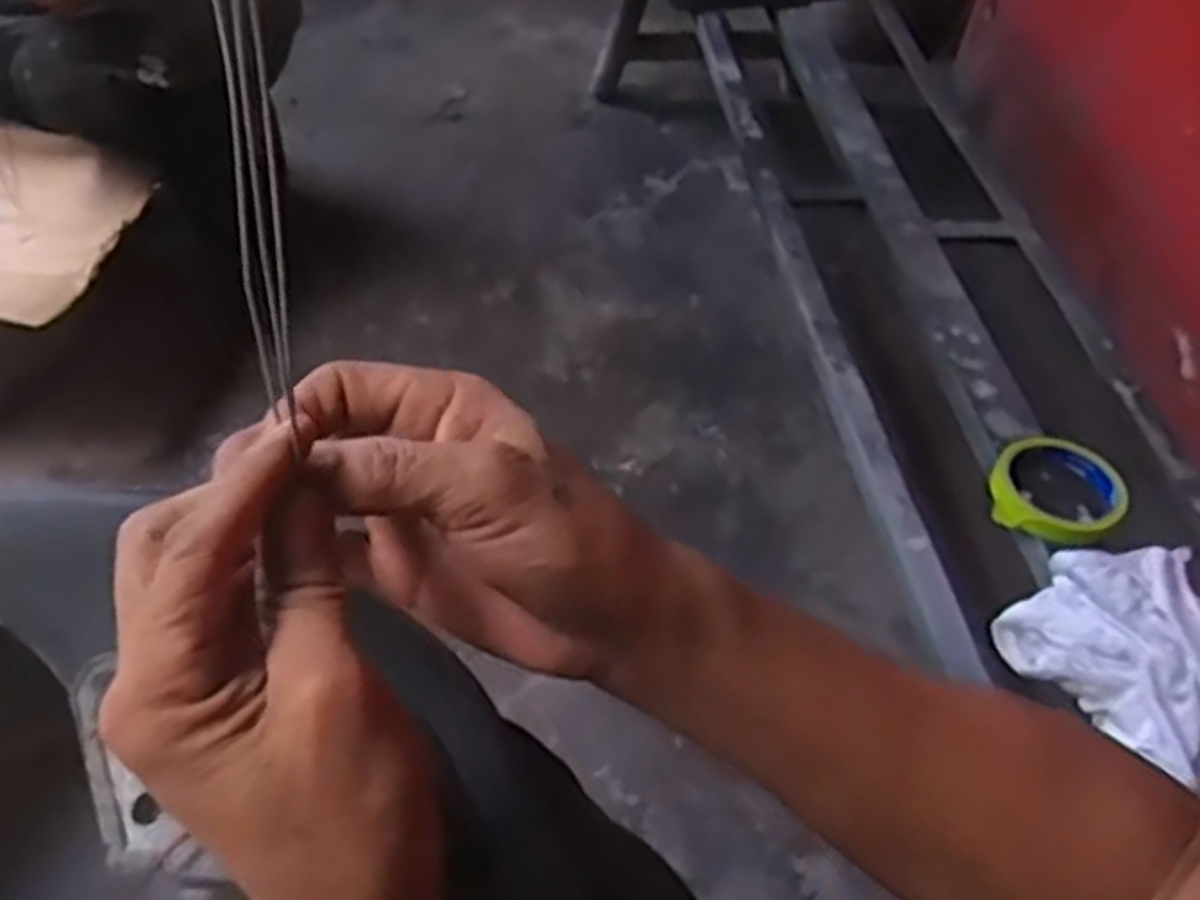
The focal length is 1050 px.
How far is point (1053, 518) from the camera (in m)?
0.778
